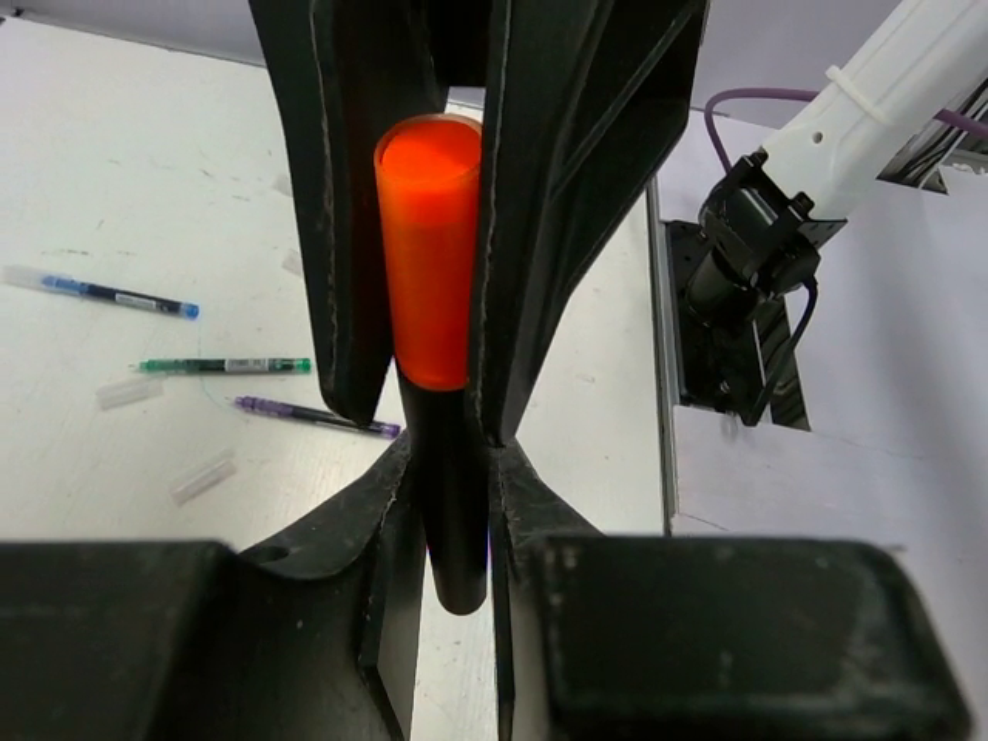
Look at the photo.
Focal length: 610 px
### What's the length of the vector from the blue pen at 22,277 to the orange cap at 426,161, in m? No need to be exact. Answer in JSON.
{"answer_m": 0.50}

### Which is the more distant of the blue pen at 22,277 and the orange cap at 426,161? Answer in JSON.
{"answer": "blue pen"}

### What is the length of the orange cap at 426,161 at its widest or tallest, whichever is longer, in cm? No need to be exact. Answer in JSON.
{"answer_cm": 4}

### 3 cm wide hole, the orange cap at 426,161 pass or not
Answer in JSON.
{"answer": true}

